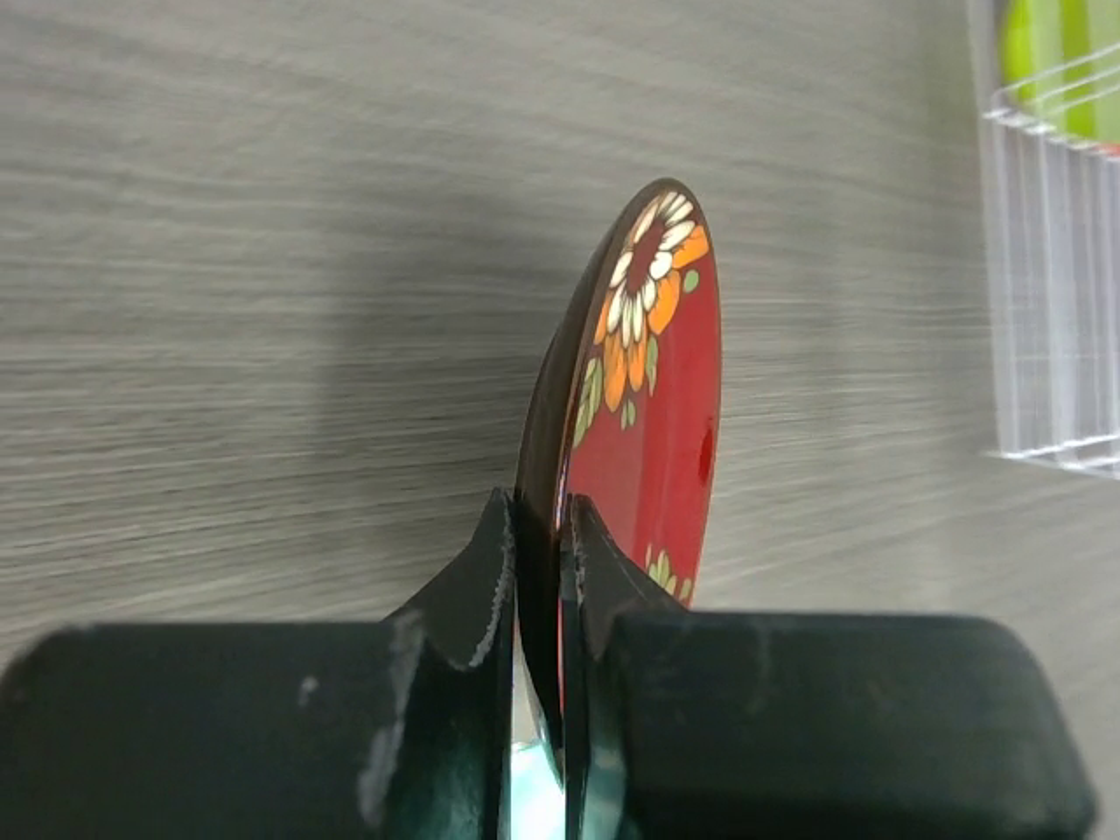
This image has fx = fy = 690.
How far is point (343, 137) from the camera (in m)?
0.21
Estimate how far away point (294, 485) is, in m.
0.20
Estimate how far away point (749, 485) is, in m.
0.30
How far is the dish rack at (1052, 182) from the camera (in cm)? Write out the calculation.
True size ≈ 25.5 cm
Opposite edges: (1049, 70), (1049, 464)
Size in the image = 464 − 70 = 394 px
Depth = focal length × true size ÷ size in the image = 690 × 25.5 ÷ 394 = 44.7 cm
